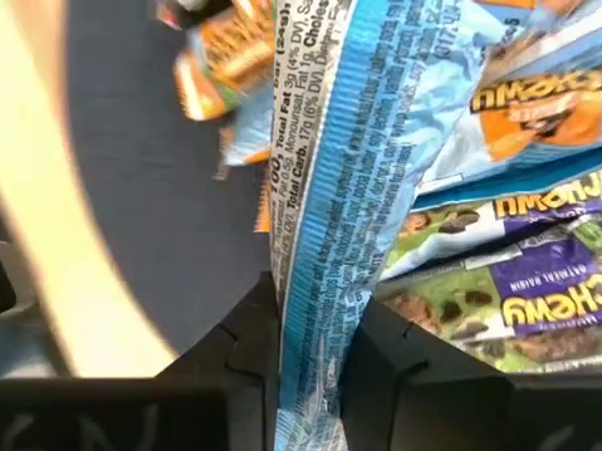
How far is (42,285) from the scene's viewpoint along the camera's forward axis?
23.6 centimetres

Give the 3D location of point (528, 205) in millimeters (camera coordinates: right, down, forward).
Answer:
(77, -7, 145)

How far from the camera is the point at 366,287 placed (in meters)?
0.071

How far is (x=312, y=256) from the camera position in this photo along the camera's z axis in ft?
0.226

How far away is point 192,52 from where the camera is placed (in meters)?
0.164

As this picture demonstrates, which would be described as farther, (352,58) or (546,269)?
(546,269)

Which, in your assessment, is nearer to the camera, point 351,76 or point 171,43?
point 351,76

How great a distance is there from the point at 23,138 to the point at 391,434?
244mm

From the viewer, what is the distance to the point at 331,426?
0.087 metres

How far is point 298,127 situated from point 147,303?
0.184 meters

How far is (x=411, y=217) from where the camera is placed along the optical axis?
156mm

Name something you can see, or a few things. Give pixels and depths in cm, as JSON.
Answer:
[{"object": "light-blue bar", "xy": [326, 150], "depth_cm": 6.2}]

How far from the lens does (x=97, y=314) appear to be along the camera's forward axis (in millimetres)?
230

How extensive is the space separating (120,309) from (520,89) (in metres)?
0.215

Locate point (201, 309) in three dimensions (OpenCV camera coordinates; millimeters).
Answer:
(-52, 44, 210)

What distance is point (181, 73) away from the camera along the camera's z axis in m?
0.170

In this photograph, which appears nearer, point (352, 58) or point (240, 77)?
point (352, 58)

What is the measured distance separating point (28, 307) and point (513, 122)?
0.255 metres
